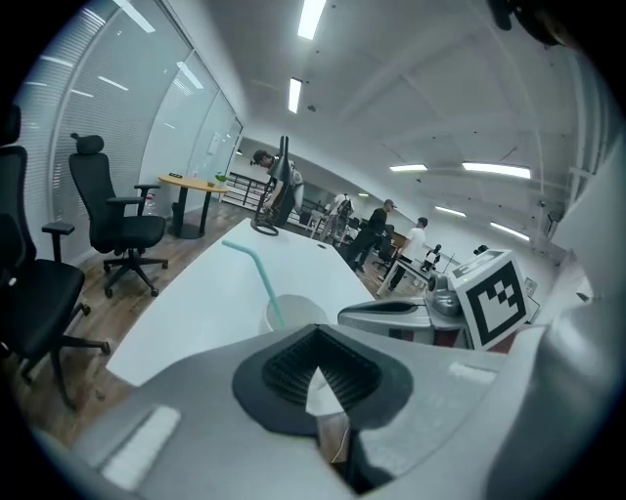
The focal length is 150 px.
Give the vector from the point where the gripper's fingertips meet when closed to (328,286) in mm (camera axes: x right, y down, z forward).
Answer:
(39, 67, 384)

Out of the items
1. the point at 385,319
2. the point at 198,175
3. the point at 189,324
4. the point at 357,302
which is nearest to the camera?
the point at 385,319

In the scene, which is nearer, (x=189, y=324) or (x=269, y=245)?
(x=189, y=324)

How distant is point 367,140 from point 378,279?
3978 mm

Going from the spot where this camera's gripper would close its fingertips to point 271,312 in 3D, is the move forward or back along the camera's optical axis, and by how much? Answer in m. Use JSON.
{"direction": "forward", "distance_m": 0.088}

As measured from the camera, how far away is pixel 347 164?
158.29 inches

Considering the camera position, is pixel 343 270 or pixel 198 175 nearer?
pixel 343 270

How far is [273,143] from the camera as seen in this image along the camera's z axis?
348.3 cm

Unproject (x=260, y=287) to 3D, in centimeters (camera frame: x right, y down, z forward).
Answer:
(-13.6, 9.2, 35.6)

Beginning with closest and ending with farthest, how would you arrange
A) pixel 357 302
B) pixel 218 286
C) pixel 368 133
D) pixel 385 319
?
pixel 385 319, pixel 218 286, pixel 357 302, pixel 368 133

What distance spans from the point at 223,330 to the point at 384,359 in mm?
251

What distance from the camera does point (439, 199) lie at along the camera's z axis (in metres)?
4.16

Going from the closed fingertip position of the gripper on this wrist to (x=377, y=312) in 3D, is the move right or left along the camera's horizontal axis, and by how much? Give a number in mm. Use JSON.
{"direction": "right", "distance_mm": 63}

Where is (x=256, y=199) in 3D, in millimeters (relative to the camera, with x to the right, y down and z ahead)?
(-1739, -1562, 4150)

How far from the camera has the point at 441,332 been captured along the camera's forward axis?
0.09m

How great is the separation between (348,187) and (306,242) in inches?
170.81

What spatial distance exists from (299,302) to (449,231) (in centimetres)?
633.1

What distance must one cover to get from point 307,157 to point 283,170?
3917 millimetres

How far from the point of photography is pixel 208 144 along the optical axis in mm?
2072

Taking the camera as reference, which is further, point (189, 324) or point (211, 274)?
point (211, 274)

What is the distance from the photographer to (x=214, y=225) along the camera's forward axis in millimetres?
2382

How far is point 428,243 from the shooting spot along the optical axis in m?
4.75

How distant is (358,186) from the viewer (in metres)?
4.35

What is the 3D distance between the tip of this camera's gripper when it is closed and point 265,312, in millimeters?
93

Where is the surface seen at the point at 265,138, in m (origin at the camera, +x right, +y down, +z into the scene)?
(-1.354, -3.146, 3.392)

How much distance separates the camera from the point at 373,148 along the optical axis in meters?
3.79

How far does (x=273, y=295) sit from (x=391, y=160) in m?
5.31
